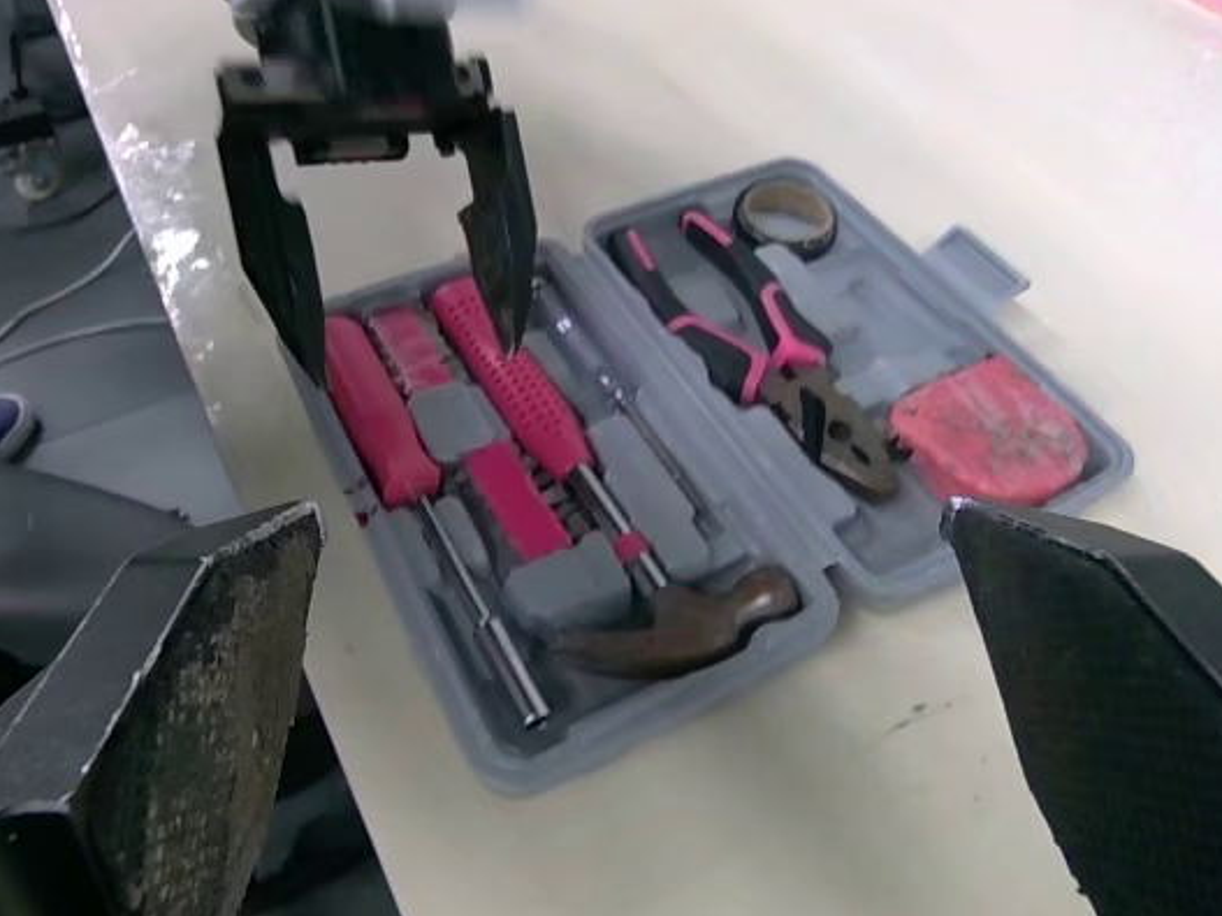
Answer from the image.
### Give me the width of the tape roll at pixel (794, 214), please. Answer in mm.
~43 mm.

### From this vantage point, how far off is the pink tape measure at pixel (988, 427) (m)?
~0.308 m.

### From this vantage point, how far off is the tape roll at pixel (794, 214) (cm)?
~38.2 cm.

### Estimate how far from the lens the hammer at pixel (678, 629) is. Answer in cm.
~26.5 cm.

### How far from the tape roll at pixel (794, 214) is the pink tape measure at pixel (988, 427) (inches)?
~5.1 in.

